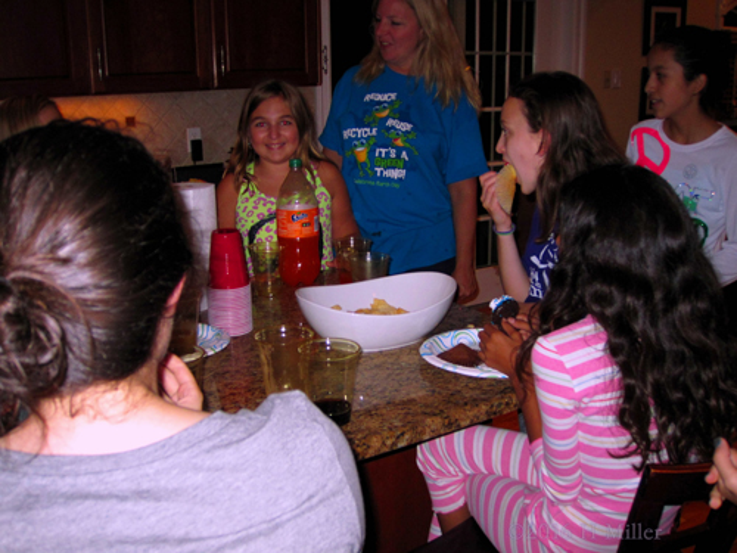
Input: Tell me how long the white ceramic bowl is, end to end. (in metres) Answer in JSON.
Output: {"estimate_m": 0.30}
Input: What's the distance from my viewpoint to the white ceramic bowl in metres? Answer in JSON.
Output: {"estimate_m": 1.89}
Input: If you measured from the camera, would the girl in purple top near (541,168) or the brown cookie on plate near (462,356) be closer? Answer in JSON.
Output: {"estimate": "brown cookie on plate"}
